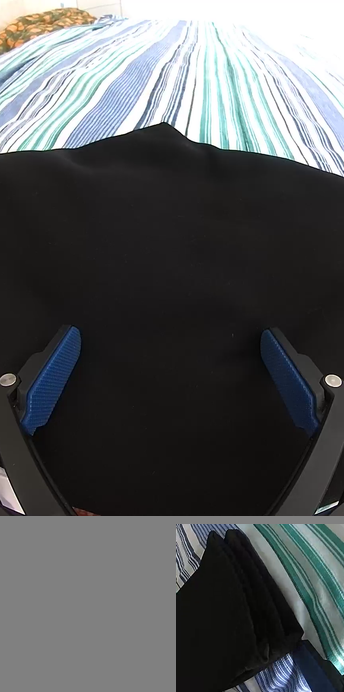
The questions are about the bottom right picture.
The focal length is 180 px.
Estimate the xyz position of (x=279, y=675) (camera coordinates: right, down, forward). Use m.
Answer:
(0.016, 0.050, 0.124)

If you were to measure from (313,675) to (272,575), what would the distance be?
0.268 feet

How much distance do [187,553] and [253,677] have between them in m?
0.184

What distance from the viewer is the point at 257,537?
151 millimetres

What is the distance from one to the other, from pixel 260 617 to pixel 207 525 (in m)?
0.146

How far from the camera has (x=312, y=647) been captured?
107mm

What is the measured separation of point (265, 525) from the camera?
0.146 m

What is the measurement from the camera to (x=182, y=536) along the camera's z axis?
0.764 ft

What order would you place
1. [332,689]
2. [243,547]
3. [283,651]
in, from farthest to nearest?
[243,547], [283,651], [332,689]

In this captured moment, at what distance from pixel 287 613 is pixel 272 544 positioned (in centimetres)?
6.0

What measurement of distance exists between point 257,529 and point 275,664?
11.7 cm

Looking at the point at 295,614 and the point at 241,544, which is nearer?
the point at 295,614

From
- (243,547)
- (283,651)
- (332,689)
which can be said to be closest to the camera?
(332,689)

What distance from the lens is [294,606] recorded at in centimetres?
12.7

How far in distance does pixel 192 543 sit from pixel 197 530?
1.9 cm

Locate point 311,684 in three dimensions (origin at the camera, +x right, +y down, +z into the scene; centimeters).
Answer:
(3.2, 4.4, 9.4)

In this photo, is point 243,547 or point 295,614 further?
point 243,547

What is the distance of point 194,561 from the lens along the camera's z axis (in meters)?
0.210

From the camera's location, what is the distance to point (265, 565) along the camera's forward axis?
5.67 inches

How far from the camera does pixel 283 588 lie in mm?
133

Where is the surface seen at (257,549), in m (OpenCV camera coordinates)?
(-0.001, -0.052, 0.150)

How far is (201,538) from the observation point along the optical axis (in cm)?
20.3

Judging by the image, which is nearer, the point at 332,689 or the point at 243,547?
the point at 332,689
